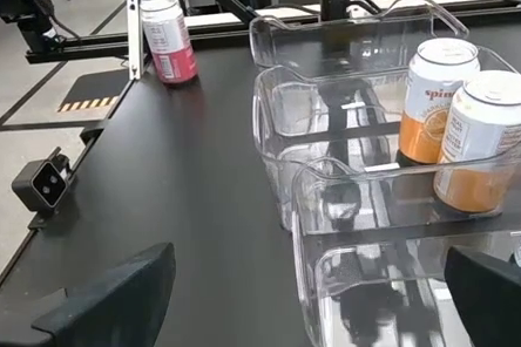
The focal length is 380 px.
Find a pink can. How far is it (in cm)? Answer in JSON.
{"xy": [166, 32], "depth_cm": 58.6}
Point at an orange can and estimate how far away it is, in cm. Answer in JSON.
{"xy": [445, 59], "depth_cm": 35.6}
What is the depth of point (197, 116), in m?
0.574
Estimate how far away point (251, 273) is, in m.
0.356
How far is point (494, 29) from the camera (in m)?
0.678
